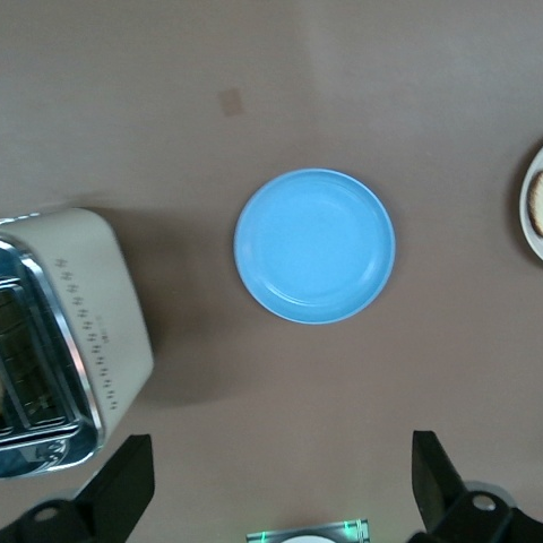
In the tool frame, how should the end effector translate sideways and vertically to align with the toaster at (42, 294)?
left 234 millimeters and up 26 millimeters
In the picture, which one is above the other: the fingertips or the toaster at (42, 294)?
the toaster at (42, 294)
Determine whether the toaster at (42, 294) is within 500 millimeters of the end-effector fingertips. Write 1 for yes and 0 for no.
1
